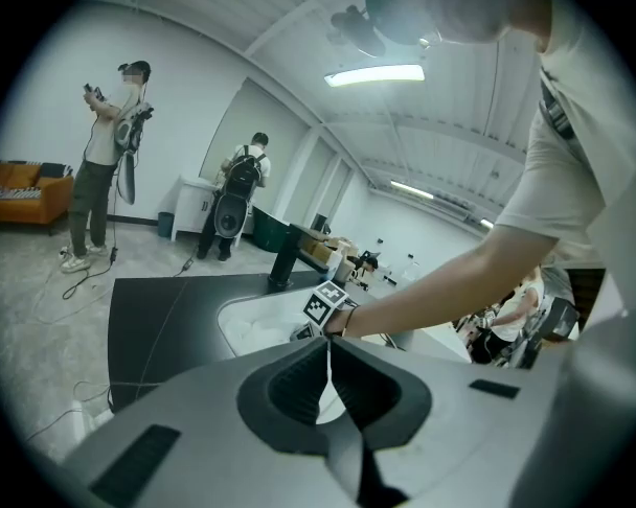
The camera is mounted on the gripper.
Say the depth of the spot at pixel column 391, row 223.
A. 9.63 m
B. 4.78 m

B

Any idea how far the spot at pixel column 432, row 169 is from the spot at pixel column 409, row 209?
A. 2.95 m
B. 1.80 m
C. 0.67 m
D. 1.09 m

B

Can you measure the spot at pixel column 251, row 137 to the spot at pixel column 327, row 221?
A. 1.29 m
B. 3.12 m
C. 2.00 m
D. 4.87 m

B

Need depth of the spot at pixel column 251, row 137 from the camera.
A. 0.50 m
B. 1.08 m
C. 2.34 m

C

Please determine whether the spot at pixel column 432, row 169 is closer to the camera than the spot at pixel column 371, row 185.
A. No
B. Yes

B

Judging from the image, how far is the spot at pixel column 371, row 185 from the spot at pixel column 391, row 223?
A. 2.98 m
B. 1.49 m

B

